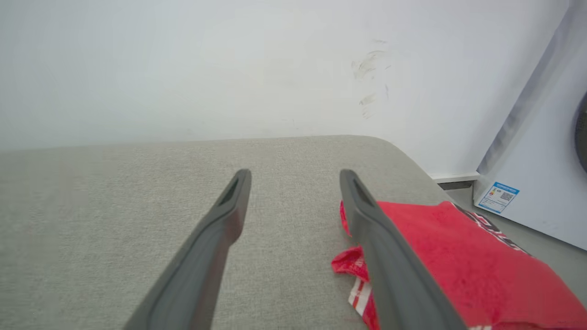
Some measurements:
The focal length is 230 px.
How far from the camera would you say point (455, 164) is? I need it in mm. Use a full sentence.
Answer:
In this image, the depth of point (455, 164) is roughly 793 mm.
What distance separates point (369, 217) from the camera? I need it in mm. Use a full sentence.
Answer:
The distance between the camera and point (369, 217) comes out to 78 mm.
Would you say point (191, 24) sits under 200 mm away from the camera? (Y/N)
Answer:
N
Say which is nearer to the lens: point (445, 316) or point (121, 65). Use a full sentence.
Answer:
Of point (445, 316) and point (121, 65), the shallower in depth is point (445, 316).
